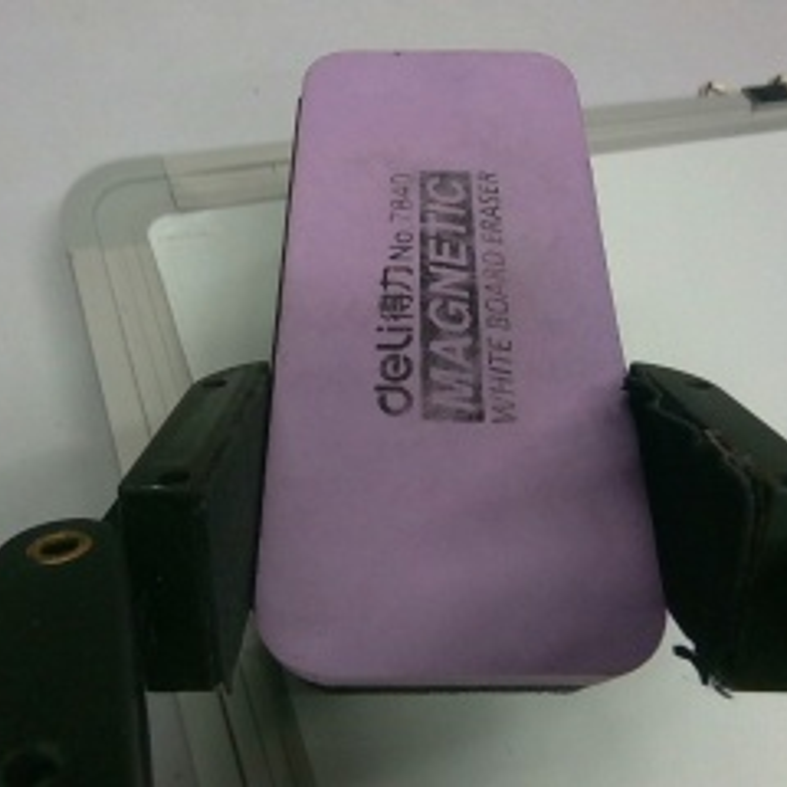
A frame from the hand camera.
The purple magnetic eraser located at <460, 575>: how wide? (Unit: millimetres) 45 millimeters.
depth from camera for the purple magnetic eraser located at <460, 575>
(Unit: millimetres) 79 millimeters.
